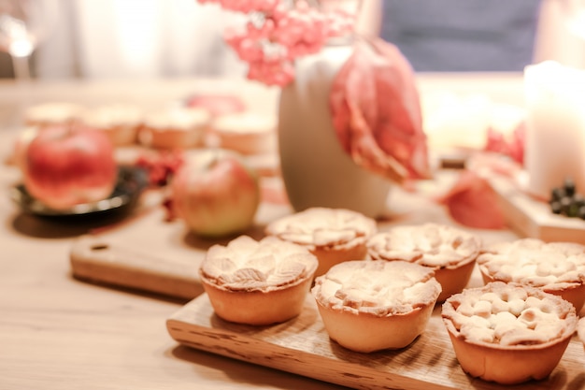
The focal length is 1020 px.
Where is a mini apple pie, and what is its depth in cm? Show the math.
Pixel: (508, 331)
Edges: (445, 325), (572, 335)
Apparent size = sqrt((572 - 445)^2 + (335 - 325)^2) = 127 px
True size ≈ 7.6 cm
Distance from the camera = focal length * true size / apparent size = 1020 * 7.6 / 127 = 61.0 cm
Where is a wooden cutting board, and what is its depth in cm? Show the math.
Pixel: (157, 250)
Edges: (71, 270), (290, 212)
Apparent size = sqrt((290 - 71)^2 + (270 - 212)^2) = 227 px
True size ≈ 17.8 cm
Distance from the camera = focal length * true size / apparent size = 1020 * 17.8 / 227 = 80.0 cm
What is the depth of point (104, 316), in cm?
74.0
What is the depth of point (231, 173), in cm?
84.1
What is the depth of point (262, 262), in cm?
69.4
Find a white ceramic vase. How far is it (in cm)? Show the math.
Pixel: (321, 145)
Edges: (301, 59), (338, 207)
Apparent size = sqrt((338 - 301)^2 + (207 - 59)^2) = 153 px
True size ≈ 12.6 cm
Distance from the camera = focal length * true size / apparent size = 1020 * 12.6 / 153 = 84.0 cm
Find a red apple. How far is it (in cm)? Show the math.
Pixel: (69, 166)
Edges: (22, 168), (115, 164)
Apparent size = sqrt((115 - 22)^2 + (168 - 164)^2) = 93 px
True size ≈ 8.1 cm
Distance from the camera = focal length * true size / apparent size = 1020 * 8.1 / 93 = 88.8 cm
